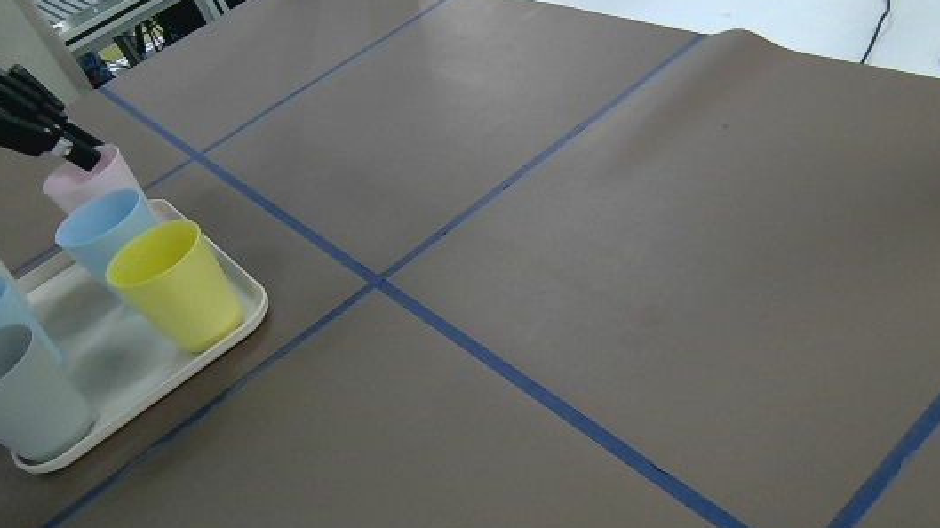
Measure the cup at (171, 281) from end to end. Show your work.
Physical size ≈ 10.0 cm
Edges: (140, 235), (212, 342)
Apparent size = √((212 − 140)² + (342 − 235)²) = 129 px
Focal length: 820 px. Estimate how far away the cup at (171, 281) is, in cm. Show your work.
Distance = focal length × physical size ÷ apparent size = 820 × 10.0 ÷ 129 = 63.6 cm
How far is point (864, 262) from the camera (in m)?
0.519
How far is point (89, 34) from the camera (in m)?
1.664
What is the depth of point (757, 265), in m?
0.546
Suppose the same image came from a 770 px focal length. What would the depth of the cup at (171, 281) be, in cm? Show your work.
Distance = focal length × physical size ÷ apparent size = 770 × 10.0 ÷ 129 = 59.7 cm
